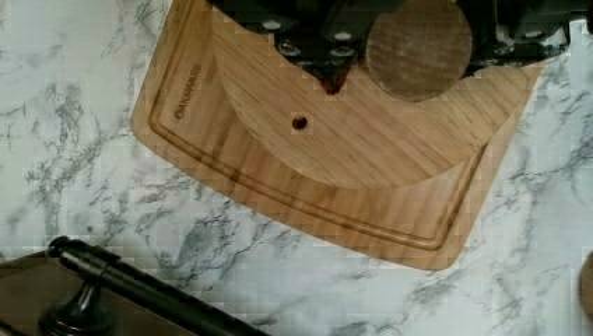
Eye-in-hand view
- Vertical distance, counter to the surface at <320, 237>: 0.019 meters.
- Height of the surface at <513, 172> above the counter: 0.000 meters.
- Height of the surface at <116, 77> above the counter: 0.000 meters.
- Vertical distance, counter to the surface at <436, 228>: 0.020 meters.
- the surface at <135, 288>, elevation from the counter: 0.086 meters.
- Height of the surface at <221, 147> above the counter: 0.020 meters.
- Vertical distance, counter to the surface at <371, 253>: 0.019 meters.
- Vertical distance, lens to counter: 0.368 meters.
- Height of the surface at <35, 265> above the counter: 0.038 meters.
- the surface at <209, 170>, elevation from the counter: 0.020 meters.
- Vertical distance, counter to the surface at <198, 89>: 0.020 meters.
